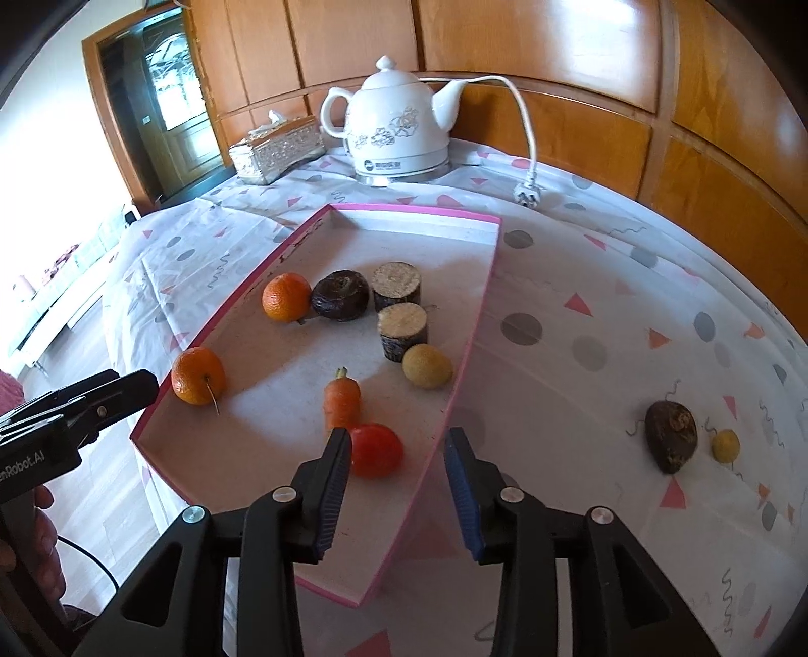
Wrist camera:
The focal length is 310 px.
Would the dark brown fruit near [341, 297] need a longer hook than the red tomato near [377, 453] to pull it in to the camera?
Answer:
yes
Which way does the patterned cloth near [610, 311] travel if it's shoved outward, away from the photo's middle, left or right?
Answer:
right
